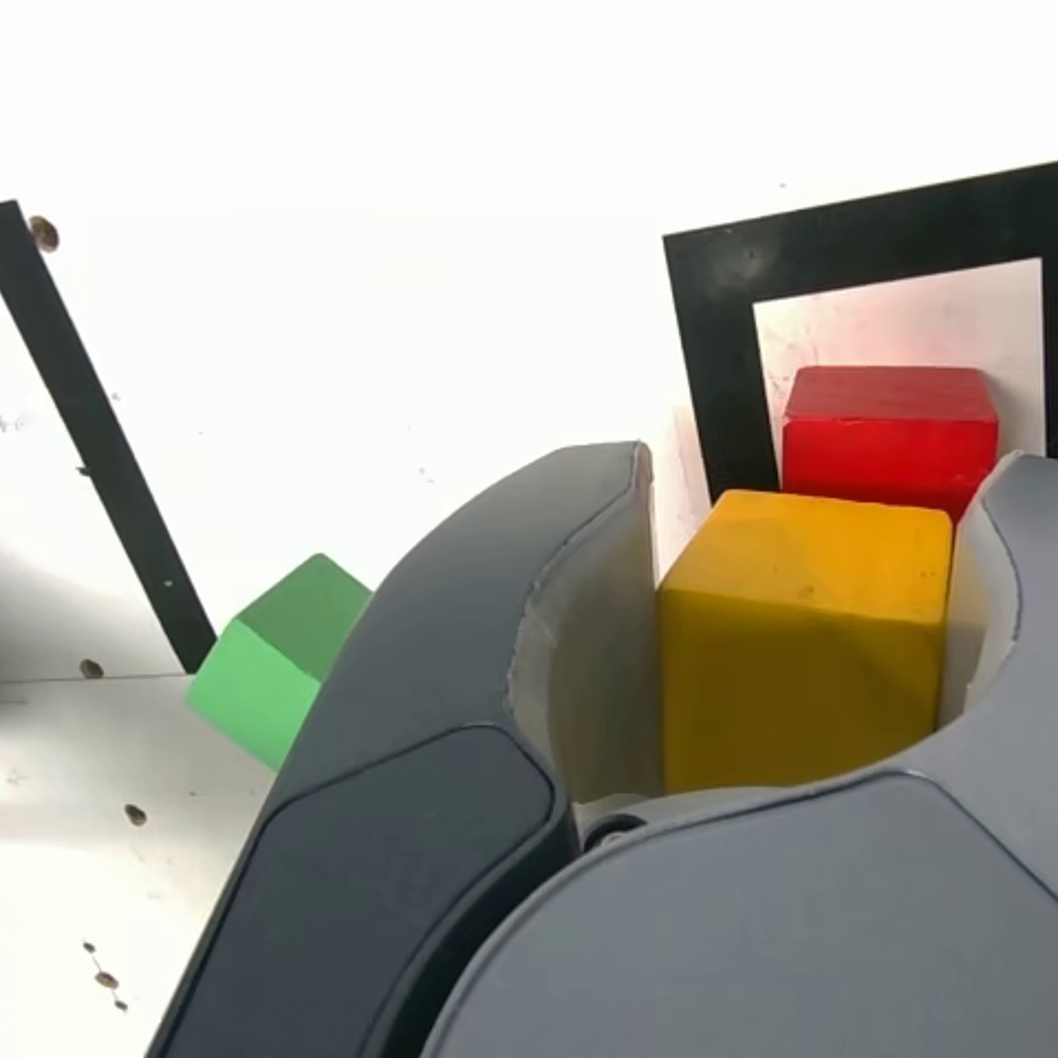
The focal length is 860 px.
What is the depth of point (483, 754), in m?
0.072
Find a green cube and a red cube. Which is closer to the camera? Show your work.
Green cube: pixel (281, 657), depth ~ 22.1 cm
Red cube: pixel (893, 433), depth ~ 16.1 cm
Comparison: 16.1 < 22.1
Answer: red cube
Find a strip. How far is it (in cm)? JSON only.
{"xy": [82, 419], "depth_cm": 25.3}
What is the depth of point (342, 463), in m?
0.239
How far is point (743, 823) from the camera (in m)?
0.060
